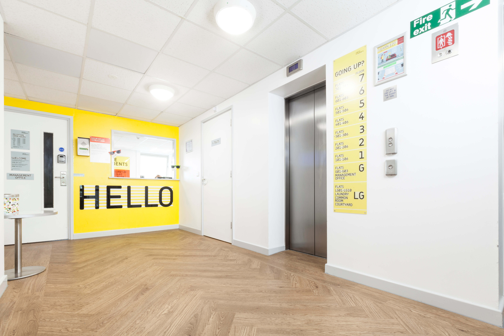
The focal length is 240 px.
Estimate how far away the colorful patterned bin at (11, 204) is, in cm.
236.1
